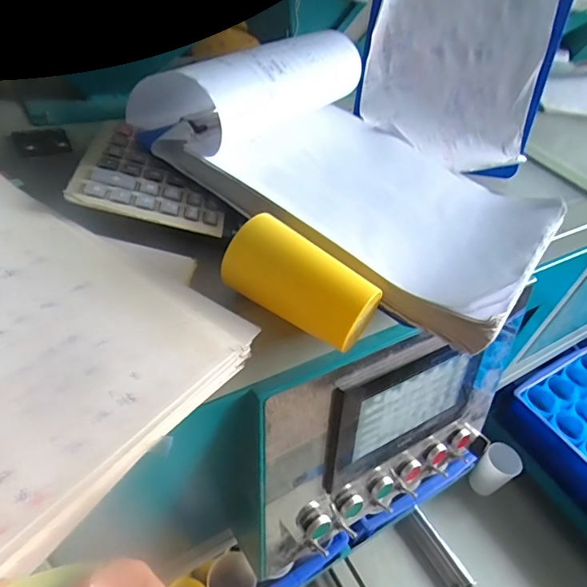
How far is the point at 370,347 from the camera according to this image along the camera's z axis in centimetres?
40.2

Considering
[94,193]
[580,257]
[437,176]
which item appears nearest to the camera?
[94,193]

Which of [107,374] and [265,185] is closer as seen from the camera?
[107,374]

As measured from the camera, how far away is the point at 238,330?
298mm

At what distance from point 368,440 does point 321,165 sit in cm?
27.2

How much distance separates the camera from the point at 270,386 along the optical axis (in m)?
0.356

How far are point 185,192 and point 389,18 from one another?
0.311 m

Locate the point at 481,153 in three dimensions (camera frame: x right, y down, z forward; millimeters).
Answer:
(232, -172, 563)

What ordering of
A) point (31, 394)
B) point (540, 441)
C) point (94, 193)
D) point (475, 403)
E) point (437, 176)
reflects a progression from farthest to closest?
point (540, 441) > point (475, 403) > point (437, 176) > point (94, 193) > point (31, 394)

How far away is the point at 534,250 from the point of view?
36.7 centimetres

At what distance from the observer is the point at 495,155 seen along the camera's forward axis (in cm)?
56.4

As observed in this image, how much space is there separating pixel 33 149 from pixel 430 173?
1.336 ft

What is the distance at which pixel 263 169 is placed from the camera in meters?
0.406

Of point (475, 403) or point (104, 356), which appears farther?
point (475, 403)

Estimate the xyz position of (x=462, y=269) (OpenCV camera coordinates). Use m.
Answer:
(0.131, -0.019, 0.352)

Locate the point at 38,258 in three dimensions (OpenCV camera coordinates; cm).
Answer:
(-17.7, -2.4, 31.6)

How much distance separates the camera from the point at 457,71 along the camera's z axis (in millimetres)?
534

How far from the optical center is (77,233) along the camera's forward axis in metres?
0.340

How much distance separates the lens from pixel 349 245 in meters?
0.357

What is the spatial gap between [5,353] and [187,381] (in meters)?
0.102

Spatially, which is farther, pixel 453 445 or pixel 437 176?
pixel 453 445

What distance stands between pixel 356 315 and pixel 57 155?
1.173 ft

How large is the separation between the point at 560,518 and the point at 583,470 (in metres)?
0.100
